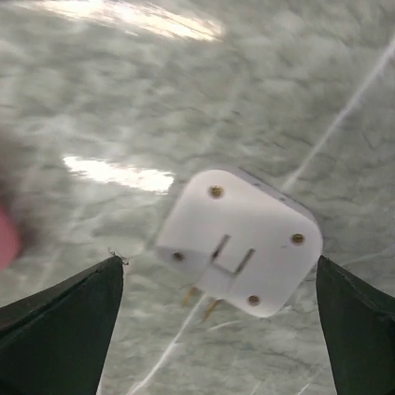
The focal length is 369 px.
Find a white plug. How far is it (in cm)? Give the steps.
Position in the image: (240, 242)
Endpoints: (170, 210), (297, 288)
Size in the image = sqrt((297 - 170)^2 + (288 - 210)^2) = 149 px
Real size ≈ 6.6 cm
Distance from the camera = focal length * real size / size in the image = 369 * 6.6 / 149 = 16.3 cm
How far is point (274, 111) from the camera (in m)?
0.154
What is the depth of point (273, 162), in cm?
16.2
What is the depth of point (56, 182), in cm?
17.7
